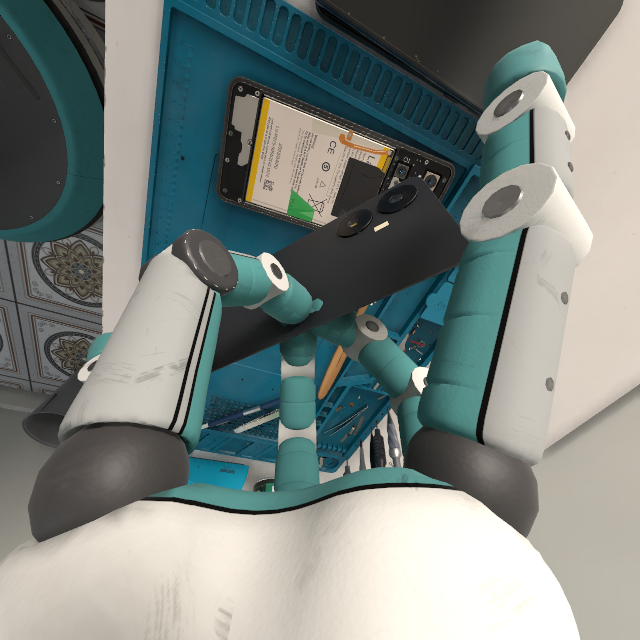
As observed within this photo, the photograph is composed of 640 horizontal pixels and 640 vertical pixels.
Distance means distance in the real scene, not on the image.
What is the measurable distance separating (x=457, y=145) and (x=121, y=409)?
248 millimetres

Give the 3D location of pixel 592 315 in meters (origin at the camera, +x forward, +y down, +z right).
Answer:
(0.302, -0.005, 0.288)

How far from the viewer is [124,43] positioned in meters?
0.17

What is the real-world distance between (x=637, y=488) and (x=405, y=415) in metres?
0.47

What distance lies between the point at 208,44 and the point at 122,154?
9.1cm

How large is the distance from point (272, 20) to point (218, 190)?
100 mm

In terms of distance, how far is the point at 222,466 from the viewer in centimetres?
41.4

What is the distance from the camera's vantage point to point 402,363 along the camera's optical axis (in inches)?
4.63

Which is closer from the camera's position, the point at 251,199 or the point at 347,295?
the point at 347,295

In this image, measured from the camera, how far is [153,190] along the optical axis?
20.9 centimetres

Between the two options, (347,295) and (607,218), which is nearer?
(347,295)

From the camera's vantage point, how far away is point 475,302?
0.161 ft

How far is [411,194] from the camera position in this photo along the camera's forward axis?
0.14 m

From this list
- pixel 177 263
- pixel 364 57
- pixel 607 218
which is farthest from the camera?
pixel 607 218

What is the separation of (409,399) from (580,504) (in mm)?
489

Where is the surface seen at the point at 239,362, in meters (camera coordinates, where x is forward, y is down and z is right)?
(0.312, 0.046, -0.088)

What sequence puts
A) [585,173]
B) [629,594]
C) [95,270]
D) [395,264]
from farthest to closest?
[95,270] → [629,594] → [585,173] → [395,264]

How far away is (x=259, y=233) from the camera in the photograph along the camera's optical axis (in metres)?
0.23

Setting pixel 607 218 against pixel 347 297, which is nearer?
pixel 347 297

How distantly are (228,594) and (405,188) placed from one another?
0.16 m

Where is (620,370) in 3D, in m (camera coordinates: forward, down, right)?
(0.354, 0.062, 0.371)

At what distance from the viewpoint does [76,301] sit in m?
1.09

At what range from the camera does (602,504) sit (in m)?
0.38
